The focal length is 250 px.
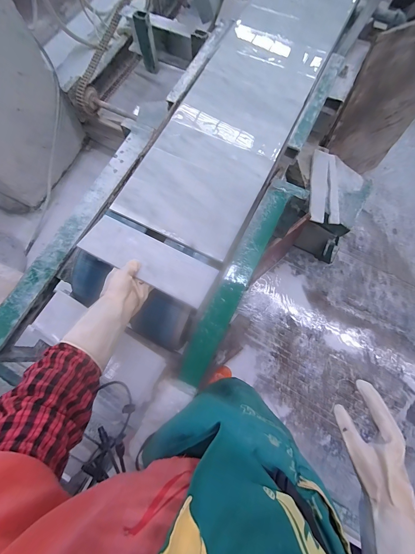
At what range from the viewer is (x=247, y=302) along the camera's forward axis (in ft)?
4.234

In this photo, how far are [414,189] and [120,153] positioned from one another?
1600 mm

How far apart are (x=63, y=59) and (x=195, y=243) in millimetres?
1952

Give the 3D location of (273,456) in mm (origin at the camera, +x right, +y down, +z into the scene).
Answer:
(92, 247, 349)

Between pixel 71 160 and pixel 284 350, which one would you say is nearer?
pixel 284 350

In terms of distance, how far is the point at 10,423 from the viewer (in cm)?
26.4

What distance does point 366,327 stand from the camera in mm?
1235

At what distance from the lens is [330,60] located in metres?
0.731

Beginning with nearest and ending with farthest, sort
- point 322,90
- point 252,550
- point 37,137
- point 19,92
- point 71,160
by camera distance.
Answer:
point 252,550
point 322,90
point 19,92
point 37,137
point 71,160

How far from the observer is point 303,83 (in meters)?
0.704

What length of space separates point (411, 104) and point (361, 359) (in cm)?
114.4

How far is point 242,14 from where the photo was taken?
75.7cm

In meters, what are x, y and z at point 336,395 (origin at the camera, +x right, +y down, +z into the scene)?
(0.582, 0.535, 1.142)

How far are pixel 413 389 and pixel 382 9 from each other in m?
1.447

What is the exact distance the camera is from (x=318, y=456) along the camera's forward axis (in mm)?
1089

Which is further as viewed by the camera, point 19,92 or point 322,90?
point 19,92

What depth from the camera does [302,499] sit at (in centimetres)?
30.4

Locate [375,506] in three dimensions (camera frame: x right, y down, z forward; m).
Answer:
(0.211, 0.288, 0.318)

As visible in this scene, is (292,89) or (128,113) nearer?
(292,89)

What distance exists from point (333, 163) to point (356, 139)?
236 millimetres

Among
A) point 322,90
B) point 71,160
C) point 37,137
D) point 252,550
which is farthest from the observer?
point 71,160

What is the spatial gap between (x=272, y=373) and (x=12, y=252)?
1466 mm

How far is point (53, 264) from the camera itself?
61.0cm
